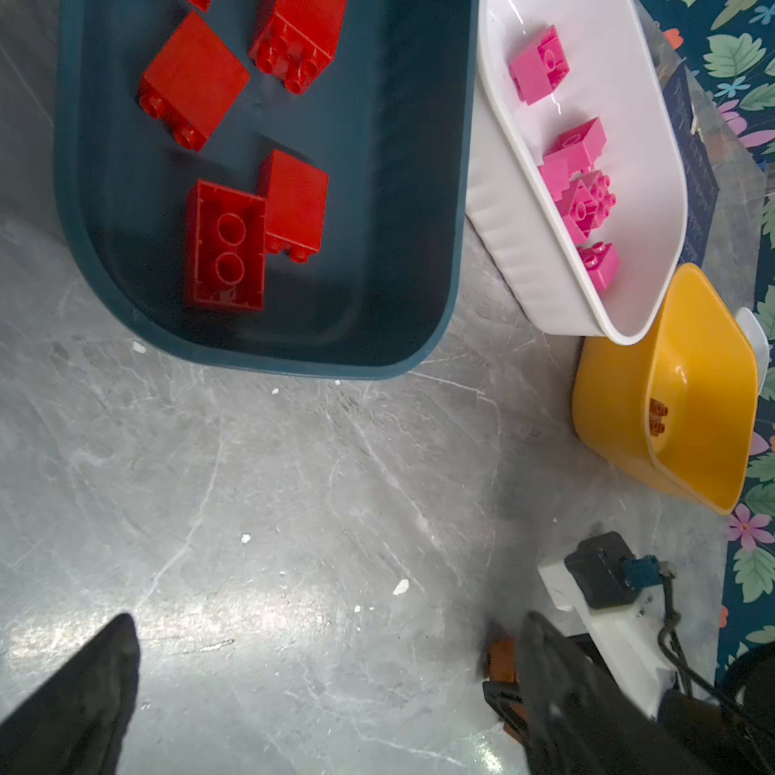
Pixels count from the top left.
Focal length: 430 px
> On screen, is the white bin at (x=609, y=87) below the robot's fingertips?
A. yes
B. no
B.
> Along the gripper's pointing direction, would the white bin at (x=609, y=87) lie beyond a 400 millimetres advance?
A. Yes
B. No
B.
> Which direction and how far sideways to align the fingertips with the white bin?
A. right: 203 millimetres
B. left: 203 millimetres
A.
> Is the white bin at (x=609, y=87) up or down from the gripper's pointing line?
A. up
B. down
A.
